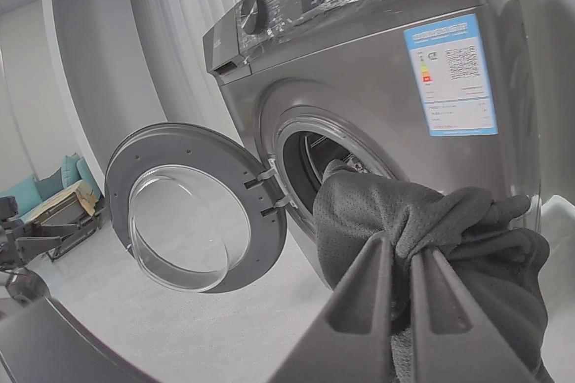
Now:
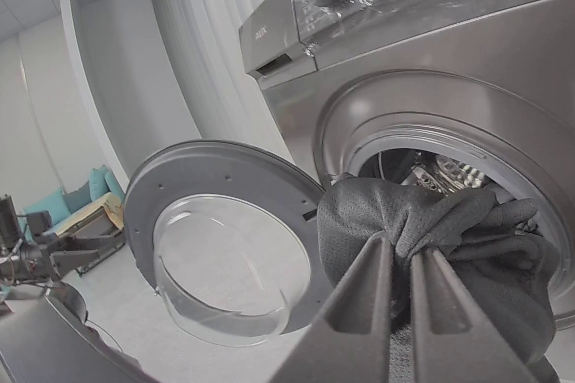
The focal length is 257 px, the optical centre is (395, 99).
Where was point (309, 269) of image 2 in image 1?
[250, 231]
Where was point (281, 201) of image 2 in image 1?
[229, 171]
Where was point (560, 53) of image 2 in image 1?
[368, 72]
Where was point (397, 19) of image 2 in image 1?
[289, 46]
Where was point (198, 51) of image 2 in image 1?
[171, 43]
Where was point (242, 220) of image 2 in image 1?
[198, 186]
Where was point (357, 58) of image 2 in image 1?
[272, 68]
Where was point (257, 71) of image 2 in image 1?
[215, 71]
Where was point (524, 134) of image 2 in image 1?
[364, 123]
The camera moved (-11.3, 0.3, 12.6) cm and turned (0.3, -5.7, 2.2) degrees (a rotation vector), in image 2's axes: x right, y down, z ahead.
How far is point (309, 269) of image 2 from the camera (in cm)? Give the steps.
Same point in image 1: (250, 231)
Lens distortion: too large to triangulate
Depth ~ 41.1 cm
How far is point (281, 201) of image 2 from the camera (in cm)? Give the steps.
Same point in image 1: (229, 171)
Lens distortion: too large to triangulate
Depth ~ 38.2 cm
